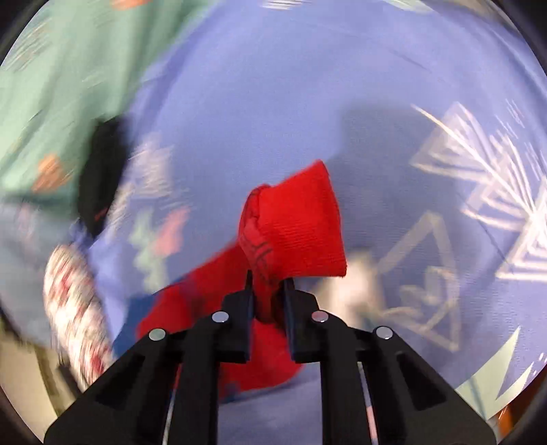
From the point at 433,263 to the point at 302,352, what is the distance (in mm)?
128

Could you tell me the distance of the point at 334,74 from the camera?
17.2 centimetres

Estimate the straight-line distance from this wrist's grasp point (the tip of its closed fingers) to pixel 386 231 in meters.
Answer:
0.10

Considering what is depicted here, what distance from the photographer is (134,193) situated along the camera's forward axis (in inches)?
13.32

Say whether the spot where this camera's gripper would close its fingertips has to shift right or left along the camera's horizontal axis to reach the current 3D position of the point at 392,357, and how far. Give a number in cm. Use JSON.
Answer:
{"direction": "right", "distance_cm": 4.0}

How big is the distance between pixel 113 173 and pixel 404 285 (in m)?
0.52

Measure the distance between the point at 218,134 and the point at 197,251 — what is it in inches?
5.68

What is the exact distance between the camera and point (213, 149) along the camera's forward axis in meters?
0.24

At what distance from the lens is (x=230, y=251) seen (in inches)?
8.24

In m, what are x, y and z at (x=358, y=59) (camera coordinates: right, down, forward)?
(0.096, -0.182, 0.163)

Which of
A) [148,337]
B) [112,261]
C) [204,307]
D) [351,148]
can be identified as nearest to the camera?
[148,337]

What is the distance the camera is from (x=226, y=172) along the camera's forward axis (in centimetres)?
22.4

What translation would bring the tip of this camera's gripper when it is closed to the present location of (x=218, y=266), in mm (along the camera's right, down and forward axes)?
(-57, 7, 87)

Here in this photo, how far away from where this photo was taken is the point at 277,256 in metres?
0.11

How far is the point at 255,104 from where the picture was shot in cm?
21.1

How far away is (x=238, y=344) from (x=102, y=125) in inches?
20.32

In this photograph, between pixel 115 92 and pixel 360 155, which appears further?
pixel 115 92

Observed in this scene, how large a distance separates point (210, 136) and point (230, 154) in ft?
0.17

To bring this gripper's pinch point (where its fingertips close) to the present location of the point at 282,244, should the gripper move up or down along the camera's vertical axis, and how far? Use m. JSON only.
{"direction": "up", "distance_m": 0.026}

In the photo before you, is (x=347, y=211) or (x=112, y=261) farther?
(x=112, y=261)

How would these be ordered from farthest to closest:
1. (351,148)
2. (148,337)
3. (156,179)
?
(156,179)
(351,148)
(148,337)

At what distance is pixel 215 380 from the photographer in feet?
0.16

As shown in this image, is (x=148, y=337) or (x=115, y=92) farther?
(x=115, y=92)

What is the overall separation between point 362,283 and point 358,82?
0.19 metres

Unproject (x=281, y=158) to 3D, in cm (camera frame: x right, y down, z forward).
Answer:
(1.0, -6.3, 19.0)

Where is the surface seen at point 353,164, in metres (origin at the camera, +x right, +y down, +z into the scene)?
(0.070, -0.052, 0.165)

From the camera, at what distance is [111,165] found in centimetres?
34.5
